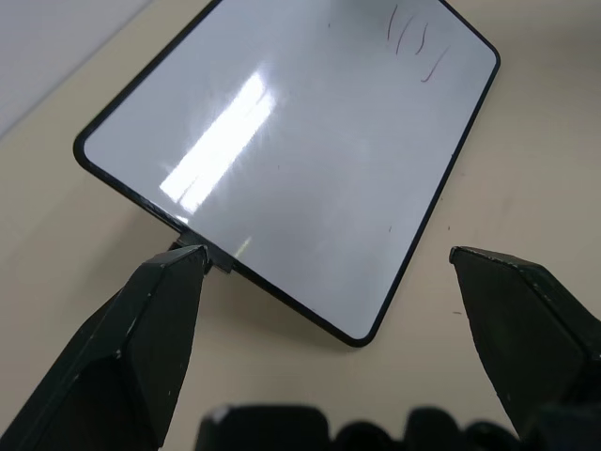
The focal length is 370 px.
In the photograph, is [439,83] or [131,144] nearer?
[131,144]

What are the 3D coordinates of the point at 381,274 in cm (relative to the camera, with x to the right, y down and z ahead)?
(5.1, 3.0, 23.4)

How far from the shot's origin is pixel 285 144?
0.760 feet

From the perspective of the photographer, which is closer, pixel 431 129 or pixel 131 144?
pixel 131 144

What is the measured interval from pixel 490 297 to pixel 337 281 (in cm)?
14.6

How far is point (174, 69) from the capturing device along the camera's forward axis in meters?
0.215

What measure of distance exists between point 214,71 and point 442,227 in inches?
6.90

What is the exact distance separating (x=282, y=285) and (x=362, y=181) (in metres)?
0.087

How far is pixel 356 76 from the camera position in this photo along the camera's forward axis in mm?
257

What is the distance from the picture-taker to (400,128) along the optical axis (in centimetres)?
26.2

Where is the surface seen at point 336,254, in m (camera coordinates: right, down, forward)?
(0.022, 0.017, 0.230)

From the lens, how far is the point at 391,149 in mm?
256

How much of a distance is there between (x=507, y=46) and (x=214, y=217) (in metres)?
0.280

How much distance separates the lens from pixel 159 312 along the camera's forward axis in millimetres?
70

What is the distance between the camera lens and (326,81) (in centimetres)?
24.9

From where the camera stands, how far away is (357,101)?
0.254 meters

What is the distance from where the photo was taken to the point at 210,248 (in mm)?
205

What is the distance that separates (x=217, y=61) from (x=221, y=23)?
0.027 meters

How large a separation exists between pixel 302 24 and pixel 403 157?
0.113 metres

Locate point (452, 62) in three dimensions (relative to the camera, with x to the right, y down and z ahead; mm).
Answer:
(118, -128, 285)
